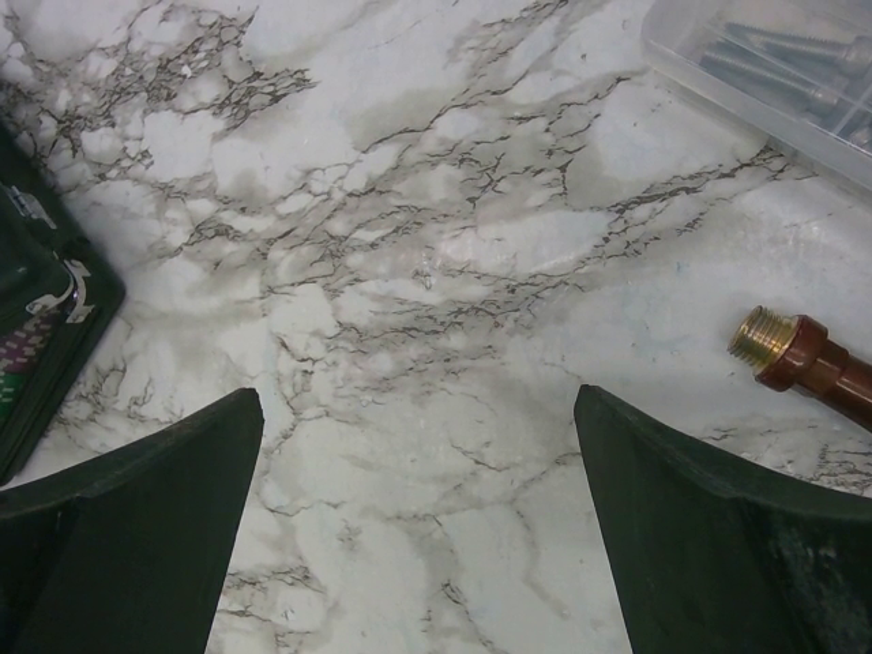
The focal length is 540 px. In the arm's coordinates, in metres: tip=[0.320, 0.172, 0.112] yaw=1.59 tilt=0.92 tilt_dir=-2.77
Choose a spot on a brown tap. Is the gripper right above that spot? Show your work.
Brown tap: pixel (792, 353)
Going straight down, the gripper lands at: (516, 367)
Gap right in the picture ≈ 0.101 m
Gap up in the picture ≈ 0.010 m
Picture right, in the arm's axes = (cos(yaw), sin(yaw)) = (cos(1.59), sin(1.59)) = (-0.019, 1.000)
Picture up, in the arm's axes = (-sin(yaw), cos(yaw)) = (-1.000, -0.019)
Move = gap right · picture right + gap up · picture up = 0.101 · (-0.019, 1.000) + 0.010 · (-1.000, -0.019) = (-0.012, 0.101) m
New position = tip + move = (0.320, 0.172) + (-0.012, 0.101) = (0.308, 0.273) m
Length of the move = √((-0.012)² + 0.101²) = 0.102 m
Lined up (within 0.02 m)? 0.102 ≥ 0.02, so no
